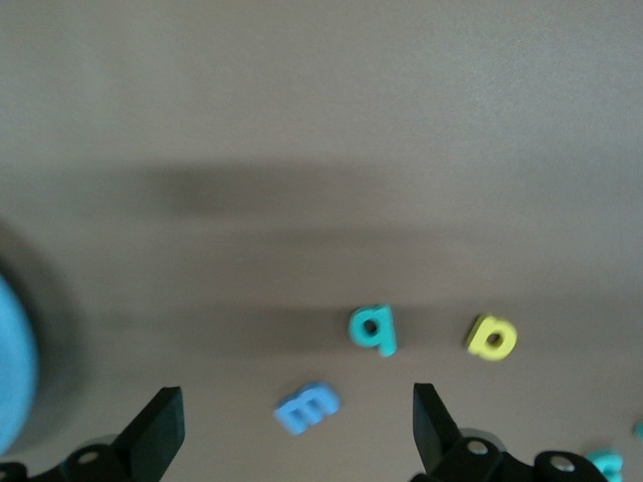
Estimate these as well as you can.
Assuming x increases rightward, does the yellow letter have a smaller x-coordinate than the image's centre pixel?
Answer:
no
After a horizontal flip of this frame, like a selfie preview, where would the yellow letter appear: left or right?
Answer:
left
